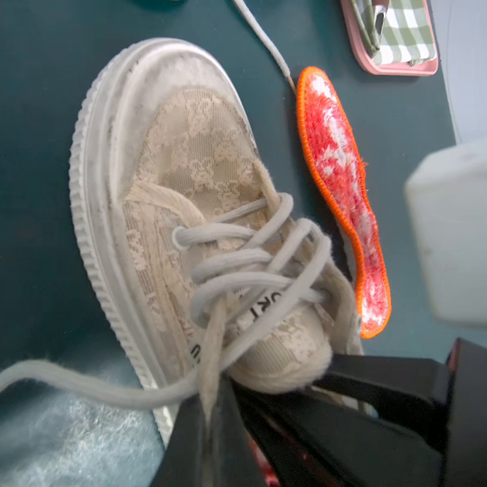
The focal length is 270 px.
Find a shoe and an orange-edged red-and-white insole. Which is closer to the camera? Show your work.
Shoe: at (176, 201), depth ≈ 12.5 cm
Orange-edged red-and-white insole: at (330, 151), depth ≈ 23.6 cm
Comparison: 12.5 < 23.6
Answer: shoe
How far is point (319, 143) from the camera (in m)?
0.23
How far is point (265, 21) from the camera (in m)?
0.22
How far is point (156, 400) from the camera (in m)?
0.09
